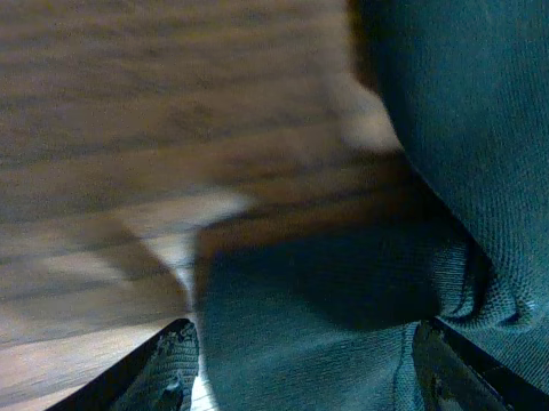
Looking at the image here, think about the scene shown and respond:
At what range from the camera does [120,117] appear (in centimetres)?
8.3

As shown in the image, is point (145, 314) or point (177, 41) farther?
point (145, 314)

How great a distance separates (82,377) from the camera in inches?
4.10

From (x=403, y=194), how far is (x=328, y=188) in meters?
0.023

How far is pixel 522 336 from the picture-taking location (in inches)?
4.57

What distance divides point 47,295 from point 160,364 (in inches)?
1.50

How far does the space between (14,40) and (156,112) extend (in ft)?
0.091

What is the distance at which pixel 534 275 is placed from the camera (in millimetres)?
98

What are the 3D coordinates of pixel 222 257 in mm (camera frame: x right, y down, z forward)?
(-14, 14, 100)

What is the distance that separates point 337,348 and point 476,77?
8.4cm

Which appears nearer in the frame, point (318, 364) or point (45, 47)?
point (45, 47)

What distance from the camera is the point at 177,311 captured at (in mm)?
103

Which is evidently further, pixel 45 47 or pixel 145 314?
pixel 145 314

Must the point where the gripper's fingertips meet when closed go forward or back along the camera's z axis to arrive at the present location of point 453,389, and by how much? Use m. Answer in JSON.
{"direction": "back", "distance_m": 0.024}

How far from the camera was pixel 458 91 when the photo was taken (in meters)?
0.092

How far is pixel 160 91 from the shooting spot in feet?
0.273

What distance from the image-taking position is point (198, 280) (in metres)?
0.101

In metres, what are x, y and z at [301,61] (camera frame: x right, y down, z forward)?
(0.006, -0.034, 0.087)

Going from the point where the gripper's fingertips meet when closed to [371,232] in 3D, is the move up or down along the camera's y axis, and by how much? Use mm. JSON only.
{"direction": "up", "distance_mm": 26}

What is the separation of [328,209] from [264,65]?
0.134 ft

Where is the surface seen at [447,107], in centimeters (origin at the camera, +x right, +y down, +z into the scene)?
(4.5, -2.5, 9.3)

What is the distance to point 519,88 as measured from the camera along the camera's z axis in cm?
9.3

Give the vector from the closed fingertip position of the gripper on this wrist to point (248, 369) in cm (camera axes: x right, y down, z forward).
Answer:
(-1.5, 1.4, 1.3)

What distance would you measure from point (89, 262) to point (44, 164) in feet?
0.082

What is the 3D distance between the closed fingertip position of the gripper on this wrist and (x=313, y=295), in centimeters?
1.3
